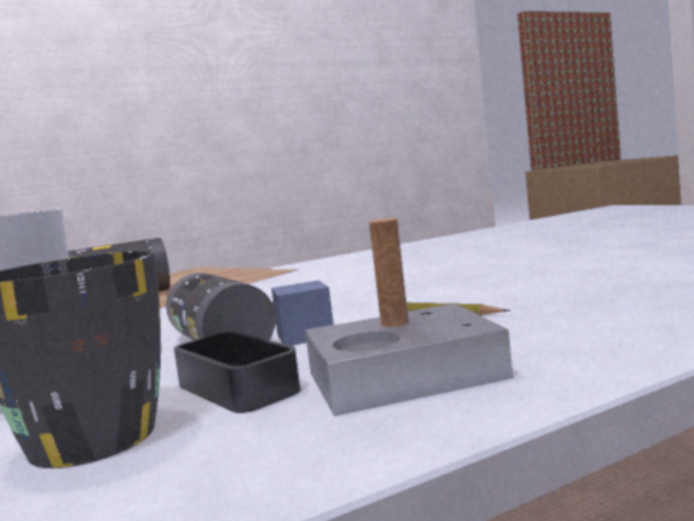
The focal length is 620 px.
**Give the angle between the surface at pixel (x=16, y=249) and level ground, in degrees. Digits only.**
88

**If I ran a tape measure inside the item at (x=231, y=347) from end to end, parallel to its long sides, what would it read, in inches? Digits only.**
3

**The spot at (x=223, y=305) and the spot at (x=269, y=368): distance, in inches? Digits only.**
4

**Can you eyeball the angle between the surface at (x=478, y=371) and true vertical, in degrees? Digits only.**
0

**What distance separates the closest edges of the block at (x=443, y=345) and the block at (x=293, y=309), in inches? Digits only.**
3

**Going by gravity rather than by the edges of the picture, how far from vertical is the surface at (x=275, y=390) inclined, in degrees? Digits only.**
0

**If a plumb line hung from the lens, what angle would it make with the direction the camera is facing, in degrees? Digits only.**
82

